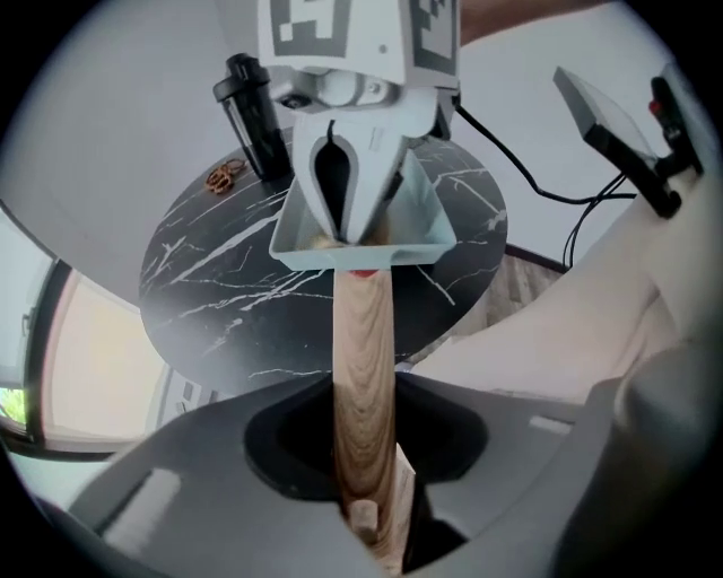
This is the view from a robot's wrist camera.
From the lens, the wooden handle seen at (362, 361) is about 9.0 cm away.
From the lens, the surface at (312, 342) is about 13.8 cm away.
From the lens, the surface at (374, 287) is about 11.7 cm away.
